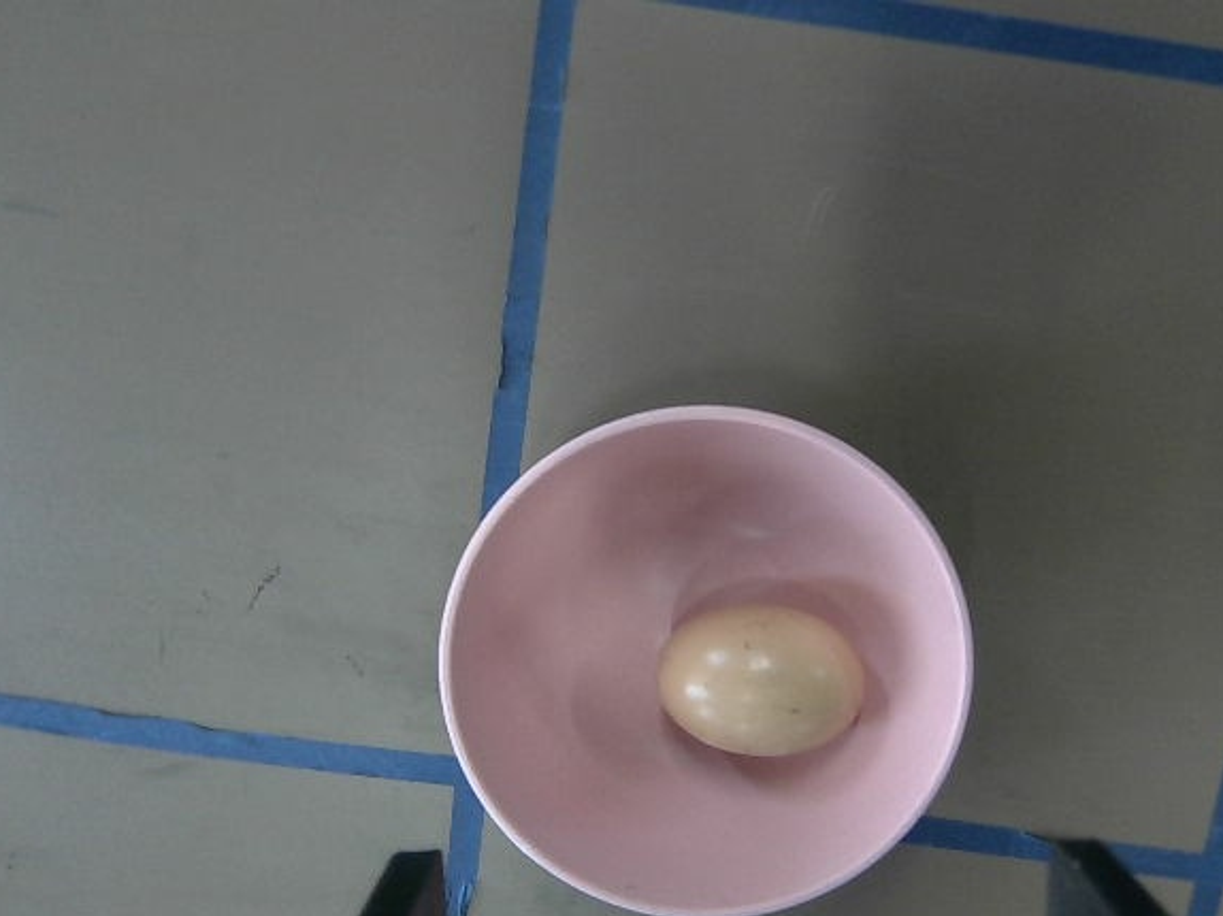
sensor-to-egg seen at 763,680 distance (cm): 26.8
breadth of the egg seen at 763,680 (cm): 5.8
